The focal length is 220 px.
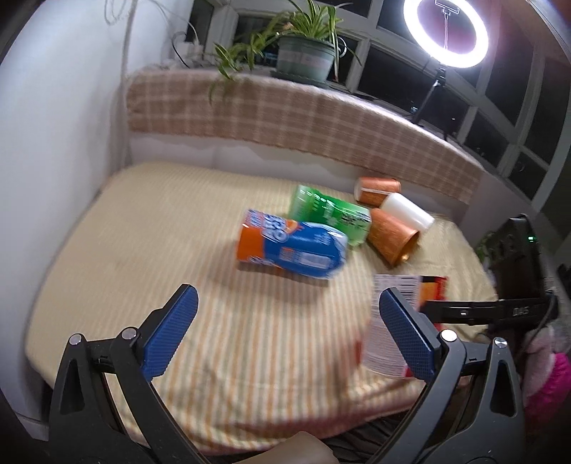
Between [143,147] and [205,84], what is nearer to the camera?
[205,84]

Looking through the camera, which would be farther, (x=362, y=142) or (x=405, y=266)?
(x=362, y=142)

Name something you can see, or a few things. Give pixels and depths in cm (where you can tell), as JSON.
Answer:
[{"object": "copper cup", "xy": [393, 236], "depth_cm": 30.0}, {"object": "blue cut bottle", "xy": [289, 246], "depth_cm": 24.0}, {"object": "white cup", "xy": [407, 211], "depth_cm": 35.0}, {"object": "white cabinet", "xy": [54, 143]}, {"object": "orange cup", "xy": [378, 186], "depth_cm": 41.6}, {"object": "striped table", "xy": [143, 250], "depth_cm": 24.3}]

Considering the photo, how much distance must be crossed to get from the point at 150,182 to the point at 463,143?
1759mm

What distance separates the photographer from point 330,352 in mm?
203

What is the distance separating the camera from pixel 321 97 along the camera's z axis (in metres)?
0.361

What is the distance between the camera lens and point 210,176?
1.334 feet

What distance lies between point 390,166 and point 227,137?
363 mm

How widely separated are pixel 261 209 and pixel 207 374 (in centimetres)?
26.1

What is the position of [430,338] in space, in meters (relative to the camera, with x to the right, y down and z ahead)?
(0.054, 0.043, 0.061)

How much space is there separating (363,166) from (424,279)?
0.354 metres

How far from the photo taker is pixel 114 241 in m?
0.237

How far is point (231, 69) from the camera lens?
29.7 cm

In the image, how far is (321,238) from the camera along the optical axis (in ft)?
0.799

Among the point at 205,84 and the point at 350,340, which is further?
the point at 205,84

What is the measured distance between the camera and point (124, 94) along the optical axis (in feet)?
1.004

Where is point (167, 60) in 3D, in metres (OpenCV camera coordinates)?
(-0.327, -0.455, 0.408)

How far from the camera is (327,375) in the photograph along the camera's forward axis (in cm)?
18.1
